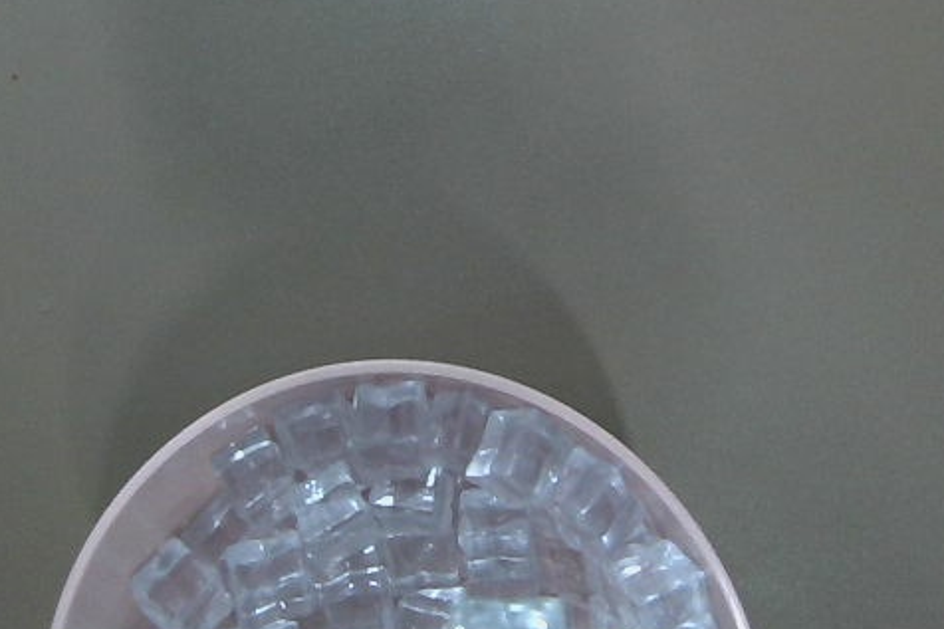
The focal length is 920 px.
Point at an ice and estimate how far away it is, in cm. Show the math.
Pixel: (181, 596)
Edges: (148, 560), (214, 625)
Span in pixels = √((214 - 148)² + (625 - 560)²) = 93 px
Real span ≈ 3.0 cm
Depth = focal length · real span / span in pixels = 920 · 3.0 / 93 = 29.7 cm
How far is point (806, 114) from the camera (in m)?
0.349
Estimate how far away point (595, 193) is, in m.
0.353
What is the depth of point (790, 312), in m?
0.344
